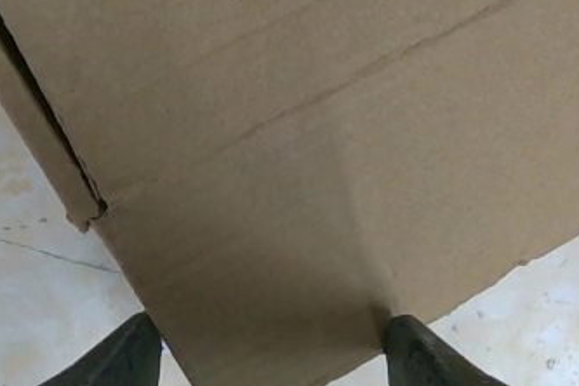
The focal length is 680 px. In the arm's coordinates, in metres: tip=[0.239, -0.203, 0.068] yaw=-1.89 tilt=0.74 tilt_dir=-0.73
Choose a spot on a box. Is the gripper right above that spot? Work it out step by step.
Box: pixel (374, 37)
Where the gripper would land: (282, 333)
Offset right in the image ≈ 0.016 m
Offset up in the image ≈ 0.061 m
Image right, in the arm's axes = (cos(yaw), sin(yaw)) = (cos(-1.89), sin(-1.89)) = (-0.314, -0.949)
Image up, in the arm's axes = (-sin(yaw), cos(yaw)) = (0.949, -0.314)
Move = offset right * image right + offset up * image up = 0.016 * (-0.314, -0.949) + 0.061 * (0.949, -0.314) = (0.053, -0.034) m
New position = tip + move = (0.239, -0.203) + (0.053, -0.034) = (0.292, -0.237) m
Length of the move = sqrt(0.053^2 + (-0.034)^2) = 0.063 m
Lined up (within 0.02 m)? 0.063 >= 0.02, so no
